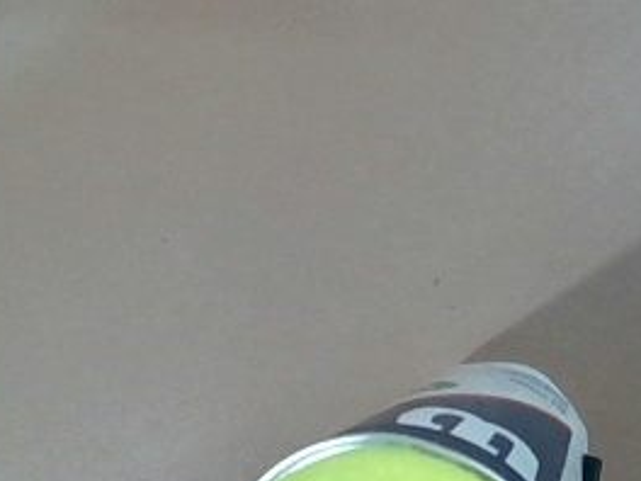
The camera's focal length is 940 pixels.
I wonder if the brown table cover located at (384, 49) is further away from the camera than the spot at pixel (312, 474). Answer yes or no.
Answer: Yes.
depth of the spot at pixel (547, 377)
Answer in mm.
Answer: 376
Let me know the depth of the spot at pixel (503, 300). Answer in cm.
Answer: 38.2
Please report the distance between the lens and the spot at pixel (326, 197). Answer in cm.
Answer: 40.0
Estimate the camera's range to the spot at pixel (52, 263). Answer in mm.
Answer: 428
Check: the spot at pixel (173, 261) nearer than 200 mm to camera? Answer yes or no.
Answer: No.
